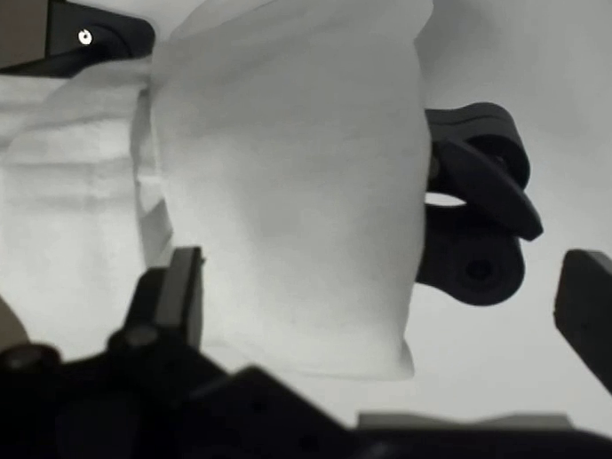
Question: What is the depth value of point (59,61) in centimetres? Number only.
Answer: 41.9

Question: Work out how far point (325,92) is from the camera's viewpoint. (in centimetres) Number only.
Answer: 21.4

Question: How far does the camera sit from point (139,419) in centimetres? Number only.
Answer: 11.4

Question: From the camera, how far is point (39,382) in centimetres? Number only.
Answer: 10.1

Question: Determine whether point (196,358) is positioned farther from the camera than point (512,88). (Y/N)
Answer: N

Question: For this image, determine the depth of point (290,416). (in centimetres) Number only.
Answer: 9.1

